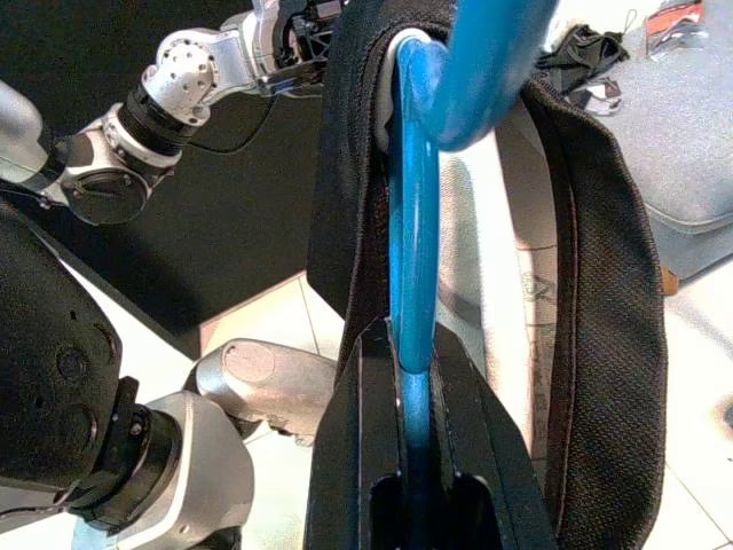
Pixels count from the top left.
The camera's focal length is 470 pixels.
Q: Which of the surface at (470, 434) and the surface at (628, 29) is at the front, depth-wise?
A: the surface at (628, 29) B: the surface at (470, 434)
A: B
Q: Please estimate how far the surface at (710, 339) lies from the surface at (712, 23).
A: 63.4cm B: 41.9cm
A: A
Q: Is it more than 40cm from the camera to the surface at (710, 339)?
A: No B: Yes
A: B
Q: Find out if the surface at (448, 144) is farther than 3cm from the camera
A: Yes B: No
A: A
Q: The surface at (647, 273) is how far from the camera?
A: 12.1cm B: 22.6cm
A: A
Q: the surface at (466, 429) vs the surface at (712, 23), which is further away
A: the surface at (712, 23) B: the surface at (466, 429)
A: A
